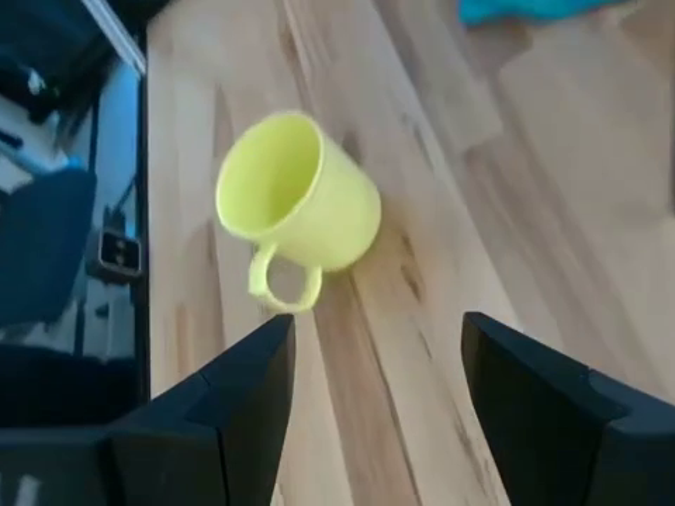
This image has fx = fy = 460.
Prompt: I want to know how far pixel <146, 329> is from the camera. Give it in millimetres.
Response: 447

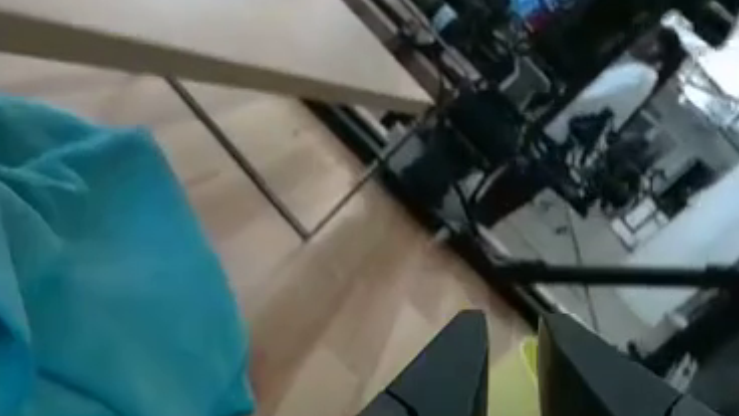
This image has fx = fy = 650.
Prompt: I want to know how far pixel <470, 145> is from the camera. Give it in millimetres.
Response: 742

